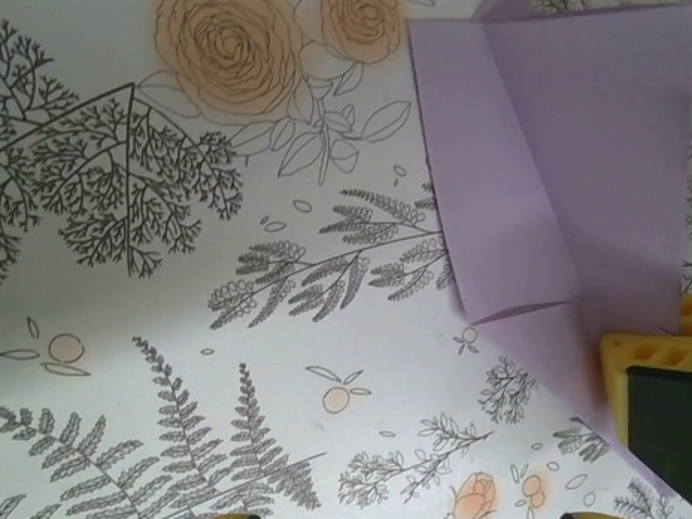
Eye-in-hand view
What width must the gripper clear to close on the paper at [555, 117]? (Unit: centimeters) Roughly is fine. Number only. 8
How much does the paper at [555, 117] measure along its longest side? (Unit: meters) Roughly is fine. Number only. 0.13
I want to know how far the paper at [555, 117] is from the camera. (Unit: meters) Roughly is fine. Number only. 0.20
